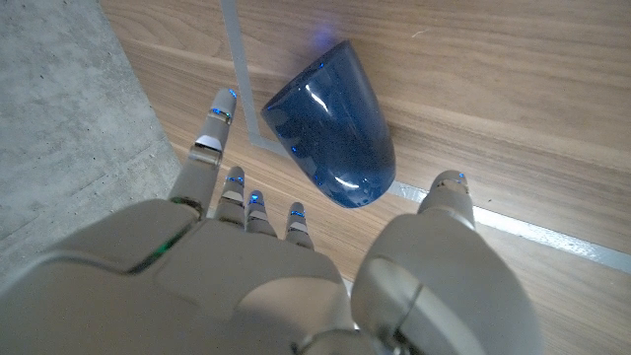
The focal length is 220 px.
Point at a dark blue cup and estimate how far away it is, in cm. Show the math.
Location: (322, 116)
Edges: (297, 164), (378, 106)
Apparent span = sqrt((378 - 297)**2 + (164 - 106)**2) = 100 px
Actual span ~ 7.4 cm
Distance = focal length * actual span / apparent span = 220 * 7.4 / 100 = 16.3 cm
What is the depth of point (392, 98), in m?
0.188
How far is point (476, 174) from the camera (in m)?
0.195
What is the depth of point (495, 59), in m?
0.144
